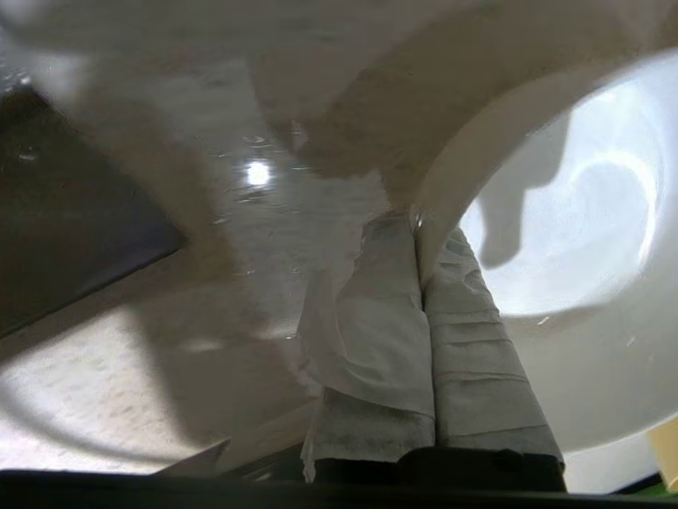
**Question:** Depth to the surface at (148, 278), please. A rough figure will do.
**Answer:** Roughly 15 cm

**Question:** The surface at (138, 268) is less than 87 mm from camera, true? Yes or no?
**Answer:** No

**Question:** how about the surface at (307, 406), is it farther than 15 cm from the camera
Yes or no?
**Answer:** Yes

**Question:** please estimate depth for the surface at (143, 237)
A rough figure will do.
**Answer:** Roughly 14 cm

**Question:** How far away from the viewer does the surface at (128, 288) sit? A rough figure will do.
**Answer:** Roughly 15 cm

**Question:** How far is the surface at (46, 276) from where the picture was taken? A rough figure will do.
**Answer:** Roughly 15 cm

